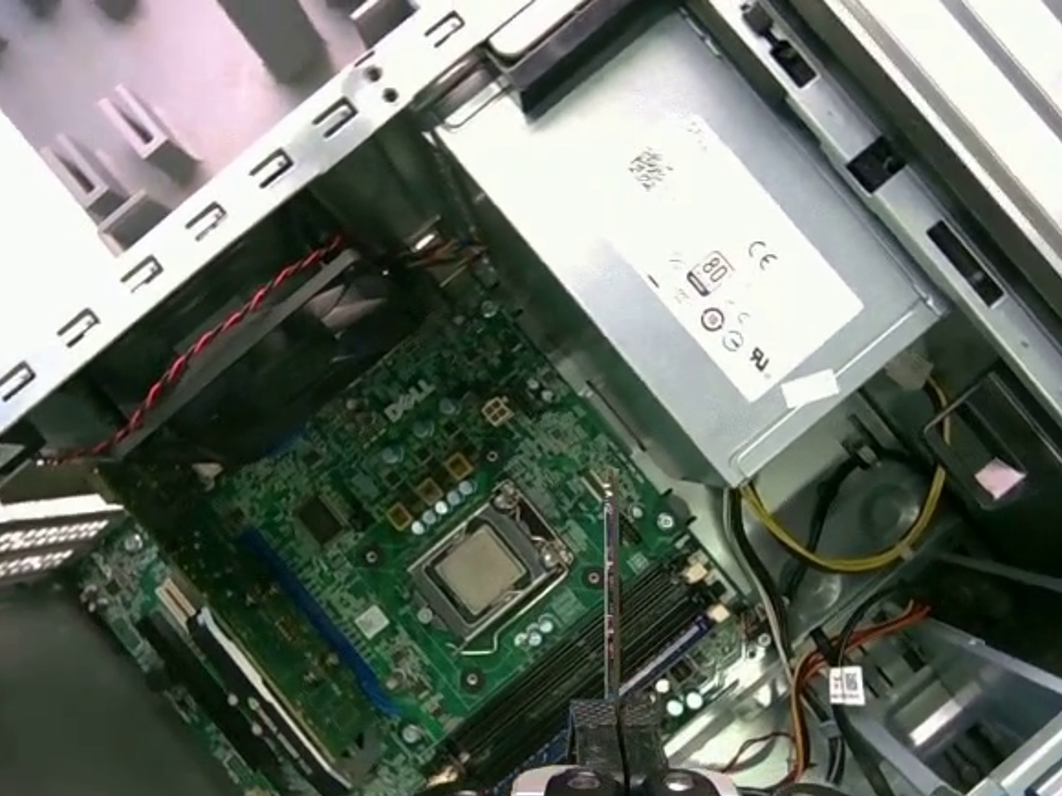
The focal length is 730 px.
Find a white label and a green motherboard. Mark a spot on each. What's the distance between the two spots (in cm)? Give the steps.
White label: at (691, 218), depth ≈ 20.7 cm
Green motherboard: at (389, 568), depth ≈ 34.6 cm
Gap across the image ≈ 17.2 cm
Depth gap = 34.6 - 20.7 = 13.9 cm
Distance = √(gap across the image² + depth gap²) = √(17.2² + 13.9²) = 22.1 cm
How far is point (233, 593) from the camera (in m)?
0.29
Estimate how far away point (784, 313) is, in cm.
20.5
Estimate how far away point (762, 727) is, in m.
0.35
